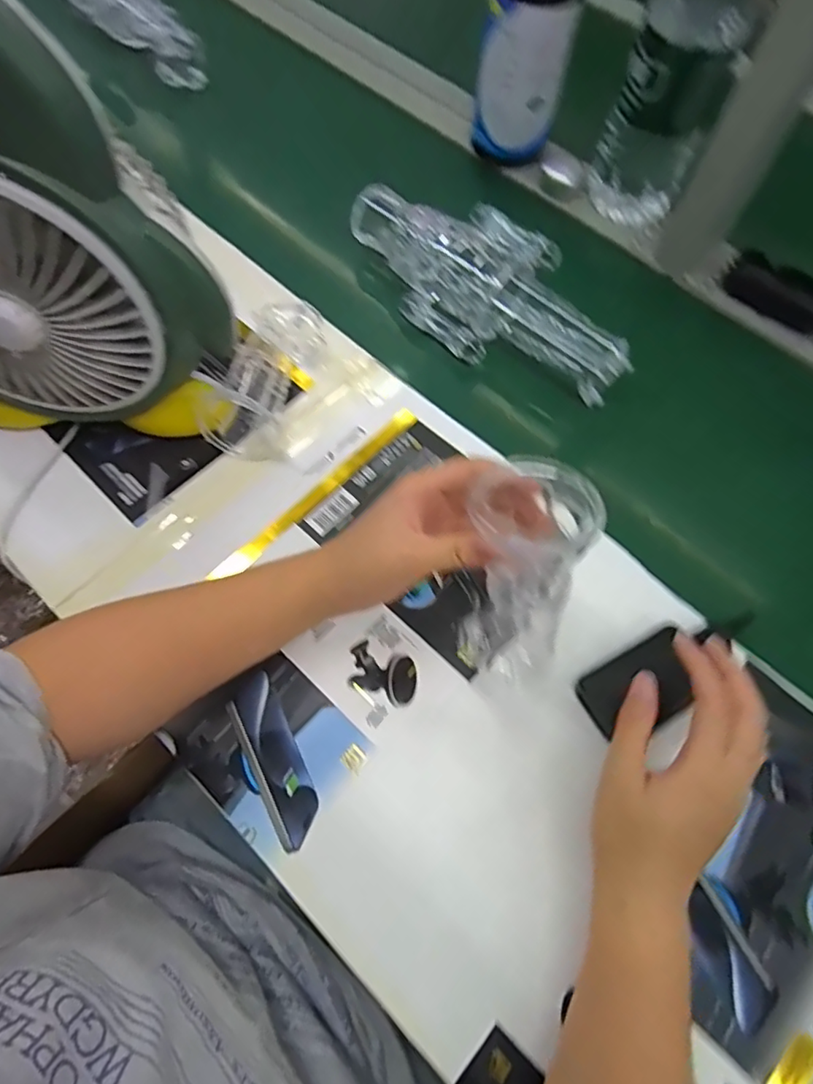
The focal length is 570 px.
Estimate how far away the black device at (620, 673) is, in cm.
39.9
